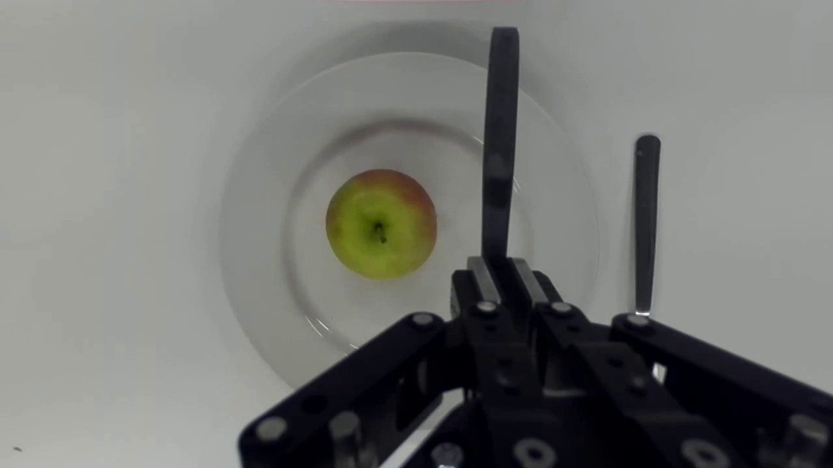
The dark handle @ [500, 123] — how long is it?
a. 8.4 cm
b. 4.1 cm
a

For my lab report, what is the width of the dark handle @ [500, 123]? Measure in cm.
1.2 cm

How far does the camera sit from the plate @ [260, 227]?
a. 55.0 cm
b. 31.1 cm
b

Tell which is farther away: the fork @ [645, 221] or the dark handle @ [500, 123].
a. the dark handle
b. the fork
b

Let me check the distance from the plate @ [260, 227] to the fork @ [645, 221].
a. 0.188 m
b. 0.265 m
b

